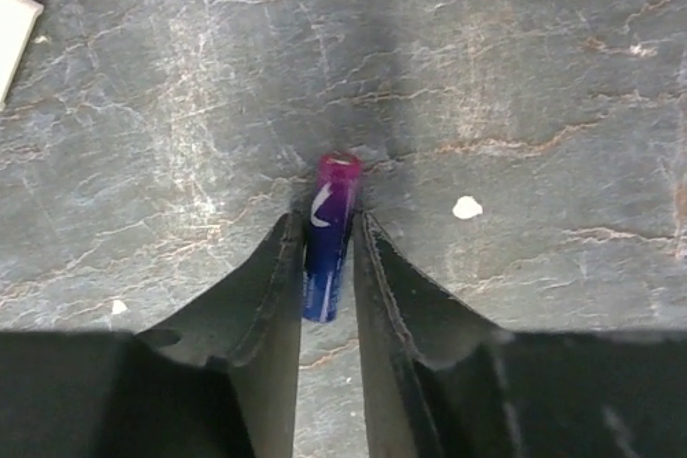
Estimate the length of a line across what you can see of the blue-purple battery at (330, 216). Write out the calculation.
Real span ≈ 4.5 cm
Opposite edges: (313, 319), (342, 152)
Apparent span = √((342 - 313)² + (319 - 152)²) = 169 px
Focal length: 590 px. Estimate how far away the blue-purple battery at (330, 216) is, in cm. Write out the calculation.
Depth = focal length · real span / apparent span = 590 · 4.5 / 169 = 15.7 cm
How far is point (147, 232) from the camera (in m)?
0.156
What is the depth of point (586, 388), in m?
0.032
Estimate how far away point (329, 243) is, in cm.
14.8
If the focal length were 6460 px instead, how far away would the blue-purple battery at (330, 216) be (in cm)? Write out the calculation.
Depth = focal length · real span / apparent span = 6460 · 4.5 / 169 = 172.0 cm
